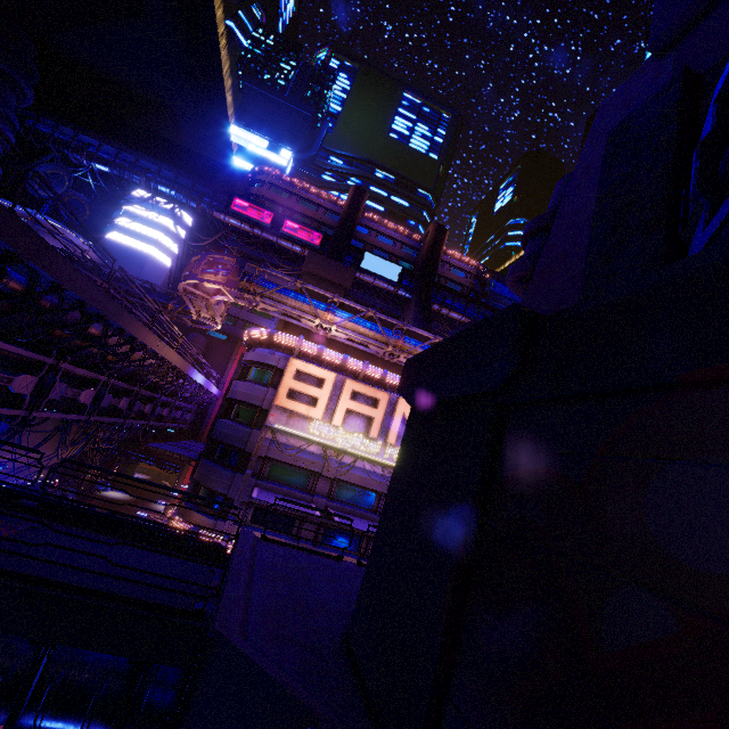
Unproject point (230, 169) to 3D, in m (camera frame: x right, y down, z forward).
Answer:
(-24.00, -35.04, 65.38)

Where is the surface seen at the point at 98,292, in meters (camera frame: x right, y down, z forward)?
(-9.27, -2.52, 12.70)

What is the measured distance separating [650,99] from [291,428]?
74.1 feet

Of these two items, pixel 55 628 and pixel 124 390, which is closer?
pixel 55 628

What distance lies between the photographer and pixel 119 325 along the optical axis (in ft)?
49.1

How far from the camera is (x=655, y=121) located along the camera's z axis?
5.32 metres

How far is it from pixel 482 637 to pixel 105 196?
76568mm

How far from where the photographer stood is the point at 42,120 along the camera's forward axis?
50125 millimetres

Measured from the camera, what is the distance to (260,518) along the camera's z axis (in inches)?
968

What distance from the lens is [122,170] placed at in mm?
51438

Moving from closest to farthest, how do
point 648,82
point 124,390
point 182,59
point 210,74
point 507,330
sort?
point 507,330, point 648,82, point 124,390, point 182,59, point 210,74

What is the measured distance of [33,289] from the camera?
10.6 metres

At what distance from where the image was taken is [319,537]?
82.5 feet

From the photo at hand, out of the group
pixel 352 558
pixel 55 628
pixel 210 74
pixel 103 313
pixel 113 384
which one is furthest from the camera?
pixel 210 74

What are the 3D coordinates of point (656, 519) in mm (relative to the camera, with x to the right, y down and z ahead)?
(2024, 1077, 2525)

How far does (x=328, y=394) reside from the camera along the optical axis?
81.3 feet

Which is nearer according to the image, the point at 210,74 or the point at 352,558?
the point at 352,558

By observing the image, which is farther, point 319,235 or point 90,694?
point 319,235

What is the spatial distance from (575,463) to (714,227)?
2505 millimetres

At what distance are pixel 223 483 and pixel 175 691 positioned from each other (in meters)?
18.5

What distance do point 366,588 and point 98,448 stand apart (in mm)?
55248

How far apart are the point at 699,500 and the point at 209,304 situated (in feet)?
93.5

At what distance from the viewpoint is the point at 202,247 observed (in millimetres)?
61656
